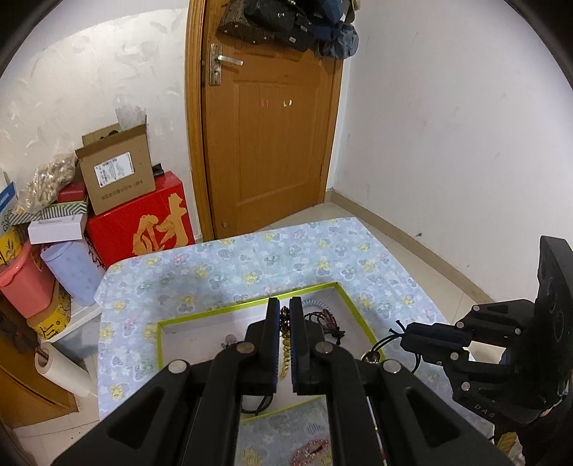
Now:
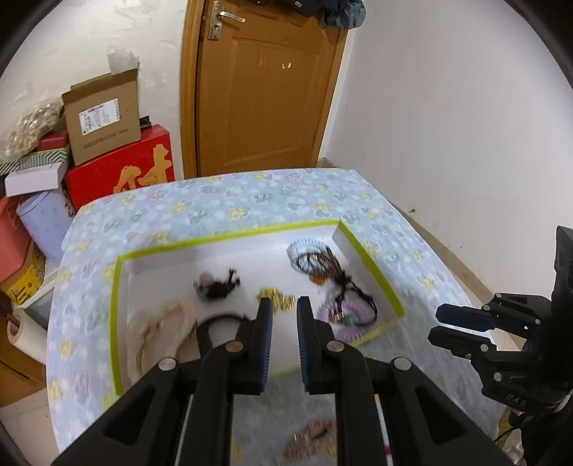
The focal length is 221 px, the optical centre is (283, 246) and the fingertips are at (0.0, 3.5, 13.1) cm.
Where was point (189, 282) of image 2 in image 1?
[218, 342]
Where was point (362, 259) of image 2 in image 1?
[354, 316]
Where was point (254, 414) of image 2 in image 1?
[269, 435]
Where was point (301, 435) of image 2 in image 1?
[303, 450]
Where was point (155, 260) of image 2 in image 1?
[188, 324]
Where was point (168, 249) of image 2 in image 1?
[198, 317]
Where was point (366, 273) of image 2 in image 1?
[357, 327]
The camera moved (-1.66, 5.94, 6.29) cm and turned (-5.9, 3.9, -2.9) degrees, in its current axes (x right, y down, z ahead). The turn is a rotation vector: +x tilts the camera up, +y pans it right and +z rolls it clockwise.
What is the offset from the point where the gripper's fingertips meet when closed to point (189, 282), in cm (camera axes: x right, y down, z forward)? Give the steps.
Same point in image 1: (218, 342)
Lens distortion: too large to triangulate
Depth by eye ~ 22.2 cm
Right of the camera ~ -10.2 cm
Down from the camera ~ 4.0 cm
From the fingertips = (right, down, depth) - fingertips = (-10.2, 4.0, 22.2) - (0.0, 3.5, 13.1) = (-10.2, 0.5, 9.1) cm
Between the fingers? no
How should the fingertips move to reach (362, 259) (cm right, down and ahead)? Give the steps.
Same point in image 1: (354, 316)
Lens distortion: too large to triangulate
Depth by eye ~ 25.4 cm
Right of the camera ~ 9.5 cm
Down from the camera ~ 1.6 cm
From the fingertips = (right, down, depth) - fingertips = (9.5, 1.6, 25.4) - (0.0, 3.5, 13.1) = (9.5, -1.9, 12.3) cm
Between the fingers? no
